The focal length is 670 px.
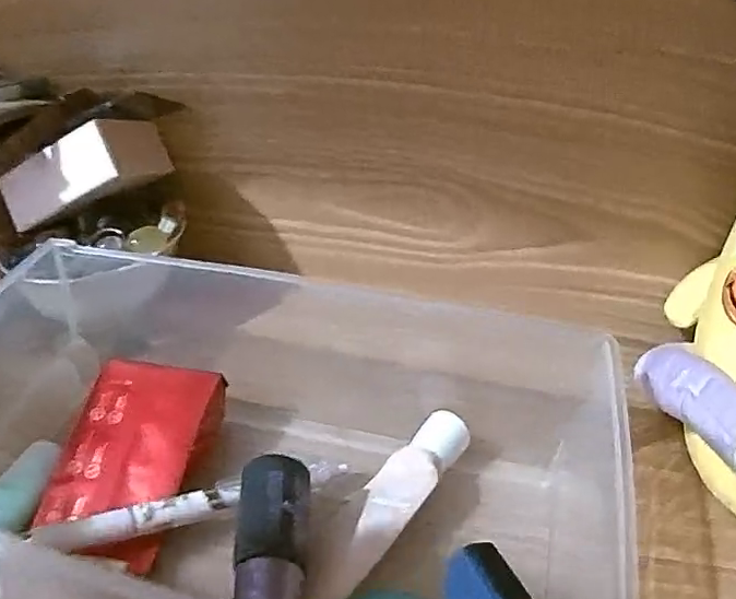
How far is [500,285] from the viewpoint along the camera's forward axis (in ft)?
1.27

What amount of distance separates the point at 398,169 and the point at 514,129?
6.8 centimetres

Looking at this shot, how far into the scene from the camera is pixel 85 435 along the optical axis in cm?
26.2

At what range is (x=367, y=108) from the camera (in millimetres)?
353

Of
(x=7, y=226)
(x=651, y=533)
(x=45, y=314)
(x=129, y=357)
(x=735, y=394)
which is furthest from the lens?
(x=7, y=226)

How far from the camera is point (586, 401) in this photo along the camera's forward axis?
27.1 centimetres

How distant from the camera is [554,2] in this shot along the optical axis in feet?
1.00

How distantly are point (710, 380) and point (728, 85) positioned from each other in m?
0.16

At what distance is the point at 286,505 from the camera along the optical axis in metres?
0.22

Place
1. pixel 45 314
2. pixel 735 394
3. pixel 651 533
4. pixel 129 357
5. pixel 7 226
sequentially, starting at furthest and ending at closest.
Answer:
pixel 7 226 → pixel 129 357 → pixel 45 314 → pixel 651 533 → pixel 735 394

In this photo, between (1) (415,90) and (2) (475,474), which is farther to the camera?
(1) (415,90)

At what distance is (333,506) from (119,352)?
135 millimetres

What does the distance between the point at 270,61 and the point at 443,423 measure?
208 mm

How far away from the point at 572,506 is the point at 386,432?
9.5 cm

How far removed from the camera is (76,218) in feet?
1.14

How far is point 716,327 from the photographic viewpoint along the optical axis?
10.53 inches

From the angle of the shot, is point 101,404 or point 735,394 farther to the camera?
point 101,404

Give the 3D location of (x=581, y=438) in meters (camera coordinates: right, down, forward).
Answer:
(0.090, 0.054, 0.266)

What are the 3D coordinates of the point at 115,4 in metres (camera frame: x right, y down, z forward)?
(-0.135, -0.173, 0.343)

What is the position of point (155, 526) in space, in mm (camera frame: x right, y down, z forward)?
(-76, 83, 228)

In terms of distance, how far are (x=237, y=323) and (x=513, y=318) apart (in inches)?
4.69

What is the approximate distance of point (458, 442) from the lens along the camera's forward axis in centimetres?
28.3

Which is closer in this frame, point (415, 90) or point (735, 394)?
point (735, 394)
